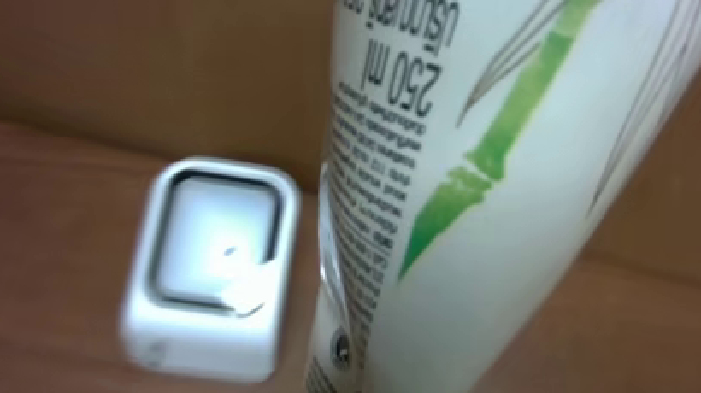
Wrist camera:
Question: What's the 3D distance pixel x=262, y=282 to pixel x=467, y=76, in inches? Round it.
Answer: 12 inches

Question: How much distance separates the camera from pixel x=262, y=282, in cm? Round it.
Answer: 34 centimetres

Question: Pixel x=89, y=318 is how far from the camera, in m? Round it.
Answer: 0.40 metres

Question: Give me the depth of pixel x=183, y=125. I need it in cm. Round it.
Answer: 45 centimetres

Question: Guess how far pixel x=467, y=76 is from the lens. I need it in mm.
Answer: 65 millimetres

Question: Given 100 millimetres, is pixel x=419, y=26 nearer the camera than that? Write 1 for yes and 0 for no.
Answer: 1

